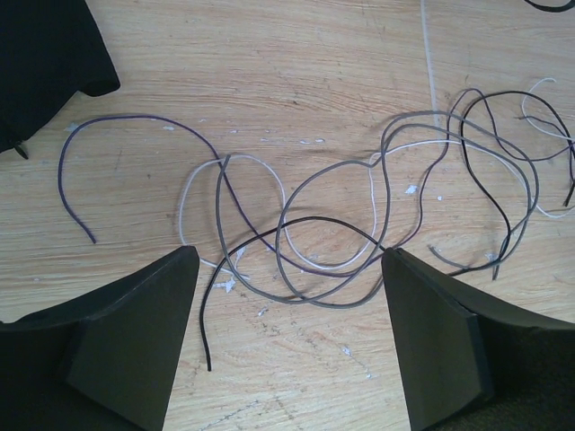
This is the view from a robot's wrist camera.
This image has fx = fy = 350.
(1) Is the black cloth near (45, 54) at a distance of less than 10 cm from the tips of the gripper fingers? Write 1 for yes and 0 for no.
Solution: 0
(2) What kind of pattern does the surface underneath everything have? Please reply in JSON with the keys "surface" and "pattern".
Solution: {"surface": "light wood", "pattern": "wood grain"}
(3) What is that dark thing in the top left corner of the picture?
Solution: It looks like a piece of black fabric.
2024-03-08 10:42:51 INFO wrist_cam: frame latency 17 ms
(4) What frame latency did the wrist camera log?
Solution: The logged frame latency was 17 ms.
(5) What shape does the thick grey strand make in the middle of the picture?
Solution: It curves around into large, overlapping rounded loops.
